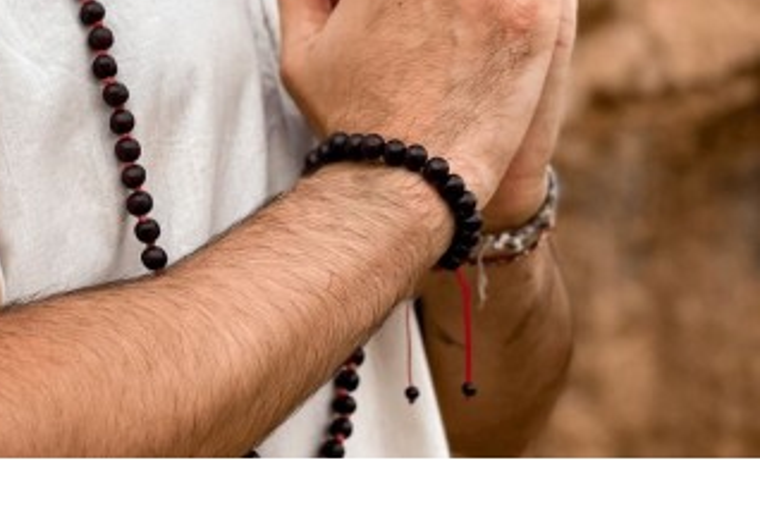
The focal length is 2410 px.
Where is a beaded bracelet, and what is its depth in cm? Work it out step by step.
Location: (414, 165)
Opposite edges: (331, 134), (481, 230)
Size in the image = sqrt((481 - 331)^2 + (230 - 134)^2) = 178 px
Real size ≈ 7.0 cm
Depth = focal length * real size / size in the image = 2410 * 7.0 / 178 = 94.8 cm
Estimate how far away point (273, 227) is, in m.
0.905
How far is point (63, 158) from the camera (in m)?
0.924
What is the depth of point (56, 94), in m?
0.920
